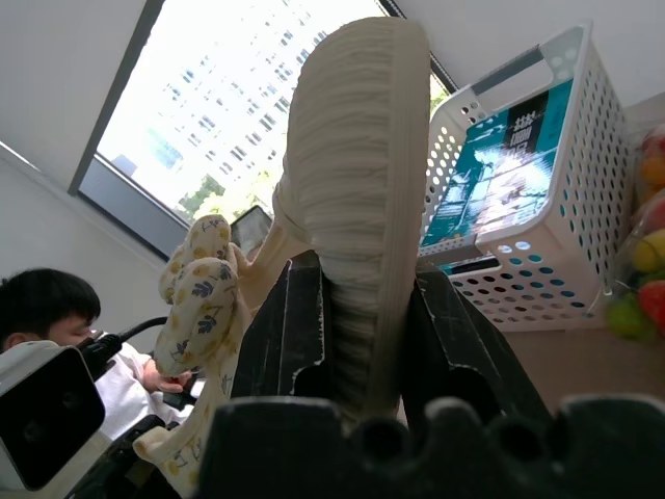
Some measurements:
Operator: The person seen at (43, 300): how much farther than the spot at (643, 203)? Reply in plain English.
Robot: Around 0.572 m deeper.
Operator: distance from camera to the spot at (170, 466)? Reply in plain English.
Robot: 0.151 m or so.
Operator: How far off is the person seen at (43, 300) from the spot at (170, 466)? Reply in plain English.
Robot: I'd say 0.918 m.
